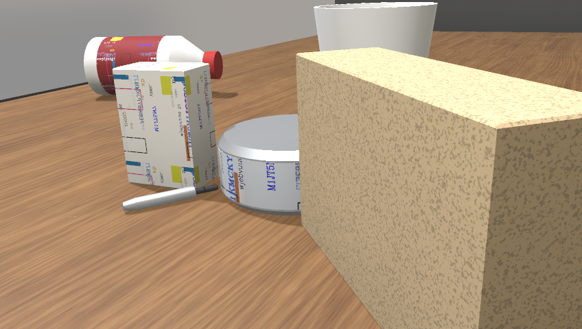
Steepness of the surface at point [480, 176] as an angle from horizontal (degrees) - 90 degrees
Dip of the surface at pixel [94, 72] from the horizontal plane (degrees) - 86 degrees
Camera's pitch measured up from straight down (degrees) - 71 degrees
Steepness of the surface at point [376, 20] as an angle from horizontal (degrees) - 83 degrees
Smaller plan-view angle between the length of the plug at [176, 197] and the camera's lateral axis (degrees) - 27 degrees
